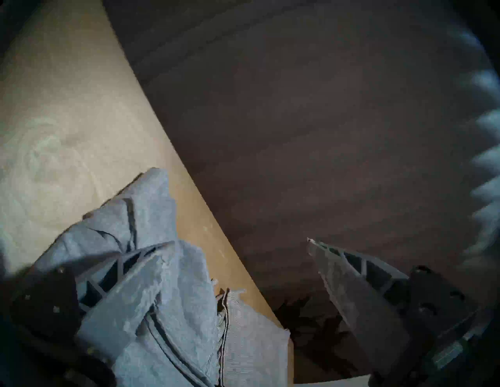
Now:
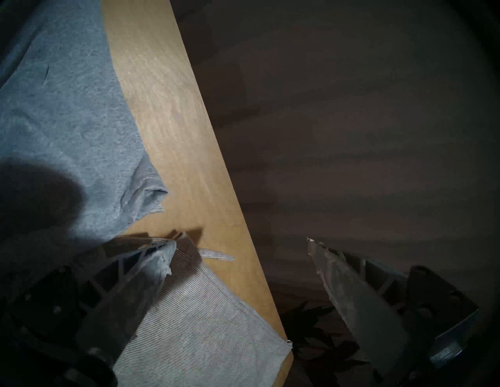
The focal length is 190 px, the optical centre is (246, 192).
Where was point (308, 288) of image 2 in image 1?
[285, 286]
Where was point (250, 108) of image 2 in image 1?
[207, 159]
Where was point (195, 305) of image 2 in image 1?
[242, 320]
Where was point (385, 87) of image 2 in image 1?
[307, 132]
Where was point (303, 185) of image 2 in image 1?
[262, 210]
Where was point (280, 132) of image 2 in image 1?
[235, 174]
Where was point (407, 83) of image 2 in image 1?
[323, 126]
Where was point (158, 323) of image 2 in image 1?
[233, 334]
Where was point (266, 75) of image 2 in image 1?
[216, 134]
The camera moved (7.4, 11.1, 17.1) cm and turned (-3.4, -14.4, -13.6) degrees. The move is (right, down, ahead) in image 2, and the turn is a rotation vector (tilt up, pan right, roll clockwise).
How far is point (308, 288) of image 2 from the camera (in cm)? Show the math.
Match in image 1: (285, 286)
Lens distortion: small
With the camera's turn undone = (285, 286) rotated by (3.4, 14.4, 13.6) degrees = (312, 291)
Shift in x = 312 − 308 = 4 px, too small to triangulate
Depth by eye ≈ 108.3 cm
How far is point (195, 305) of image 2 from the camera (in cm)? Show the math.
Match in image 1: (242, 320)
Lens distortion: too large to triangulate
Depth by eye ≈ 17.4 cm
